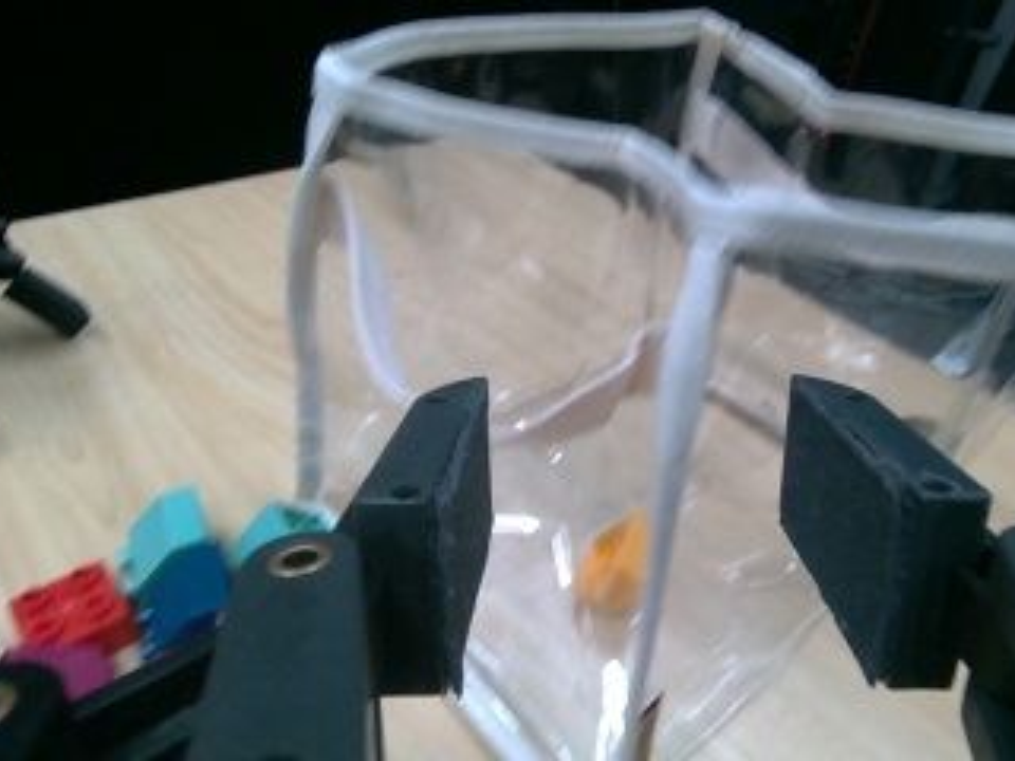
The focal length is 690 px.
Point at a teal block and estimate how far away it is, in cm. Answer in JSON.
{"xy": [169, 531], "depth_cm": 27.4}
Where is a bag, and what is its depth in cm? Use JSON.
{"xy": [813, 248], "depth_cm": 14.7}
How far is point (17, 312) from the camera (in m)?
0.413
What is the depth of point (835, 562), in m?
0.085
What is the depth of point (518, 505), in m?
0.347
